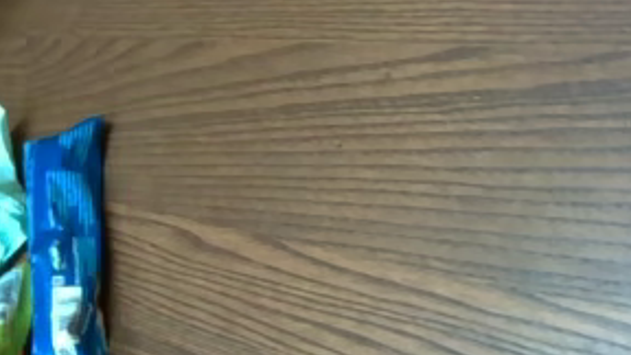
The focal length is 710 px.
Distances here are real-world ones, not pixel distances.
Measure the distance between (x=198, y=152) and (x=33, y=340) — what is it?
0.153 meters

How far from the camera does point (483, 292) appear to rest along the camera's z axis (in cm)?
33.1

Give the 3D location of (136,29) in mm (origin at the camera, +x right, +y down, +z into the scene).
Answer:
(-128, -105, 510)

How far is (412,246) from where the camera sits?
35.5 cm

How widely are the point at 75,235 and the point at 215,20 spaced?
16.8cm

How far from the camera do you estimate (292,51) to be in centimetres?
43.6

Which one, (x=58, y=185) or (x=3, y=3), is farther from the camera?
(x=3, y=3)

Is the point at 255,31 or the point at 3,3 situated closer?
the point at 255,31

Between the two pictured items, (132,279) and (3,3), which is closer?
(132,279)

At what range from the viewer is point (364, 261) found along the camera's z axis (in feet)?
1.194

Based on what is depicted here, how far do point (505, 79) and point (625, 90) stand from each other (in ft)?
0.183

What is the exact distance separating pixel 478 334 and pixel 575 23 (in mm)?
158

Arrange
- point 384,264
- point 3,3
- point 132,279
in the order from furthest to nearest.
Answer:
point 3,3 → point 132,279 → point 384,264

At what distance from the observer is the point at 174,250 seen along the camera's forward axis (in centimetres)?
42.3

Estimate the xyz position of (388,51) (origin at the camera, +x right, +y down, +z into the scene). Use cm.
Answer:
(4.0, -6.9, 40.4)

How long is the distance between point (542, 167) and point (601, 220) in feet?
0.121

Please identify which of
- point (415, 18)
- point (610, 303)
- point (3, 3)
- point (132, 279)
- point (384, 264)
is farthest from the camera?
point (3, 3)

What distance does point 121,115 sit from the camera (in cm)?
48.6

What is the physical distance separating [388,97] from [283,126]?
6.5 centimetres

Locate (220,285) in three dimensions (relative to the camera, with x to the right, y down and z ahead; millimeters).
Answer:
(-55, 62, 399)

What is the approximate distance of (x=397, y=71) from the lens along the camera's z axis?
396 millimetres

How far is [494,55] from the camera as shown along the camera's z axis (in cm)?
37.4

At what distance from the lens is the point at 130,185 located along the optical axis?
459mm
